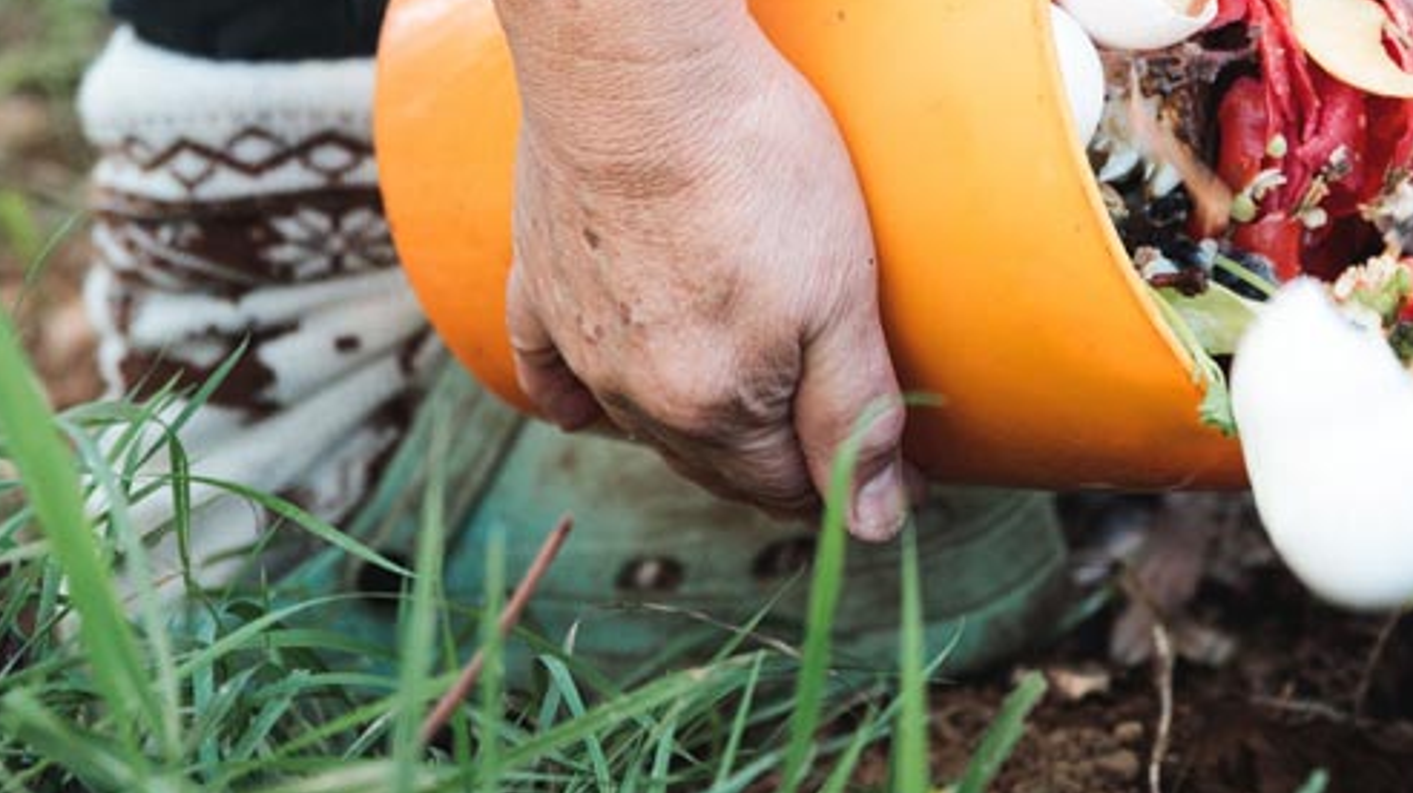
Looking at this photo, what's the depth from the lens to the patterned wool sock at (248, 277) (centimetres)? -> 102.1 centimetres
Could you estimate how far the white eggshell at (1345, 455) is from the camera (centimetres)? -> 76.1 centimetres
